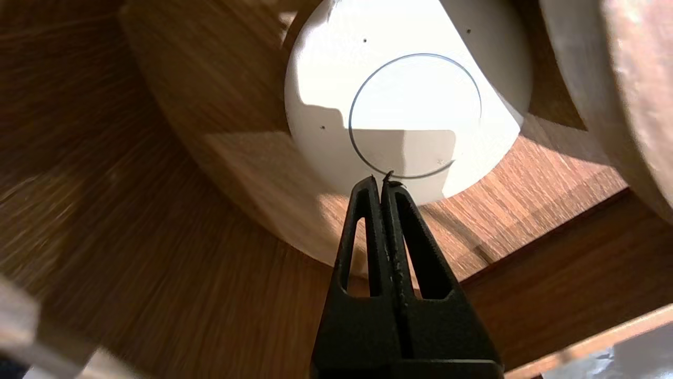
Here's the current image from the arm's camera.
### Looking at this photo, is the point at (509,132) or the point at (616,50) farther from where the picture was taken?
The point at (509,132).

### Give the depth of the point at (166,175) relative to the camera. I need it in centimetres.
15.9 cm.

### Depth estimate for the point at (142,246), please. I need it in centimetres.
13.4 cm.

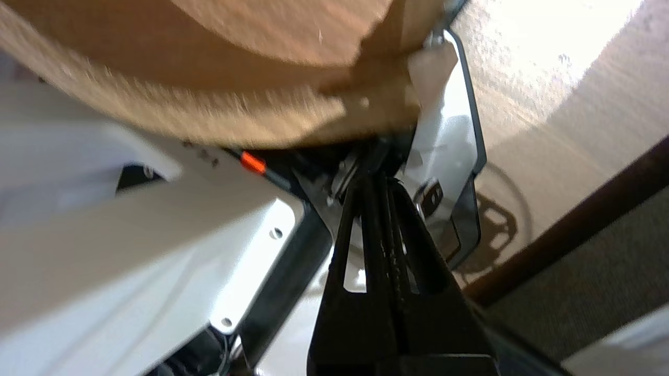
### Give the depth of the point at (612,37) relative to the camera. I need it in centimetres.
49.0 cm.

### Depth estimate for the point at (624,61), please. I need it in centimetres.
49.5 cm.

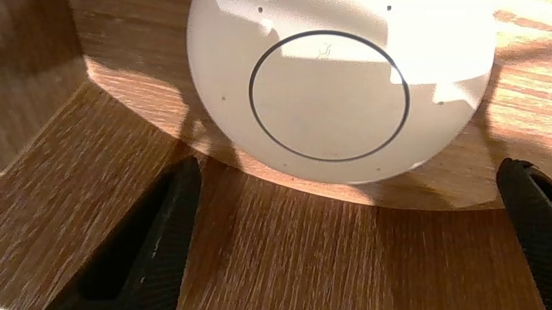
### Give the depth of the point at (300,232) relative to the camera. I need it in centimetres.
21.1 cm.

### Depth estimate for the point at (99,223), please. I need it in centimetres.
17.5 cm.

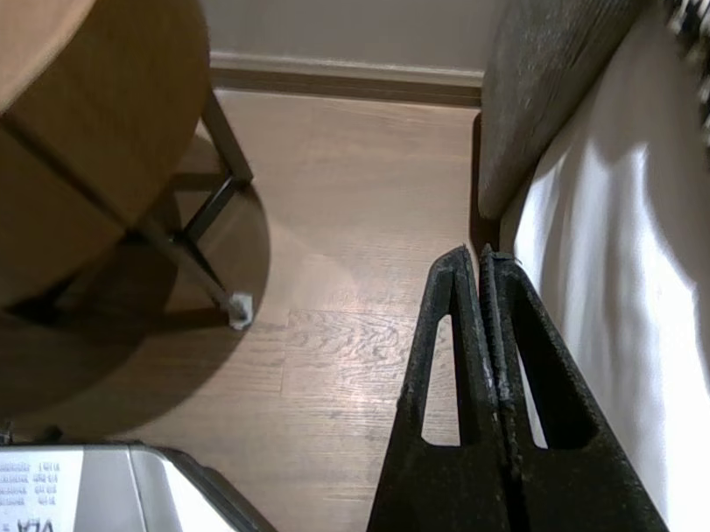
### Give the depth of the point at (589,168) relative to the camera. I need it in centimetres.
36.4 cm.

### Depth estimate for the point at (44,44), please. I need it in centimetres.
31.4 cm.

